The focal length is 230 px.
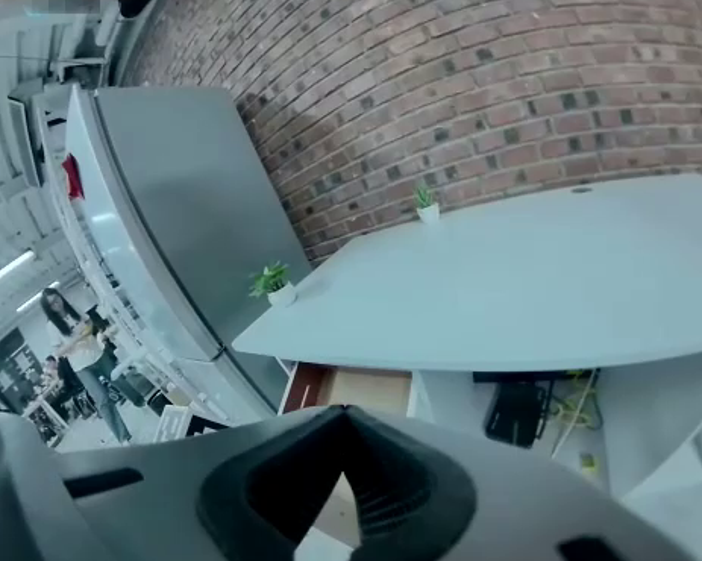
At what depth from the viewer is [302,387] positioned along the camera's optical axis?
1.599ft

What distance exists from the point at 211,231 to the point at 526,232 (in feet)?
2.418

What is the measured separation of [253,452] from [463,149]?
2.459ft

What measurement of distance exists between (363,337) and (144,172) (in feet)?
2.105

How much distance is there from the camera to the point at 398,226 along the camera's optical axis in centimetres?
74.4

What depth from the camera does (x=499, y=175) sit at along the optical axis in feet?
1.830

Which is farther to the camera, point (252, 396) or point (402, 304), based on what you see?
point (252, 396)

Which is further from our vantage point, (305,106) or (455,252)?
(305,106)

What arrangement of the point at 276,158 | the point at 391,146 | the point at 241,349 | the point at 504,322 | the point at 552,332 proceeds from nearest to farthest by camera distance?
1. the point at 552,332
2. the point at 504,322
3. the point at 241,349
4. the point at 391,146
5. the point at 276,158

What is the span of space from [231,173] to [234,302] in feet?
1.366

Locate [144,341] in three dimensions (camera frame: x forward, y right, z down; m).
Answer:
(0.736, -0.865, 0.243)

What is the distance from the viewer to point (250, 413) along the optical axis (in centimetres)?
60.4

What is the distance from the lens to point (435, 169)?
0.628m

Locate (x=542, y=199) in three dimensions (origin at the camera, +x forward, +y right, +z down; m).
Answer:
(0.466, 0.474, -0.209)

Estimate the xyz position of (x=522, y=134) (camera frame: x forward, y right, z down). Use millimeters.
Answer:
(478, 454, -396)

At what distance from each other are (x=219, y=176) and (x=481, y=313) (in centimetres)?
75.6

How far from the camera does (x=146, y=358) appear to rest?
1147 millimetres

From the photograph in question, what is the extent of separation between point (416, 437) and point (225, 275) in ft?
2.124

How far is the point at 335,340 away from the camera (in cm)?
29.2

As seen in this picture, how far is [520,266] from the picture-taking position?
273 mm

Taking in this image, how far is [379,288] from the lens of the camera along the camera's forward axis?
380mm

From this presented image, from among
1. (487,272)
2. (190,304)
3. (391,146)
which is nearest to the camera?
(487,272)

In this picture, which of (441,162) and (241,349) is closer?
(241,349)
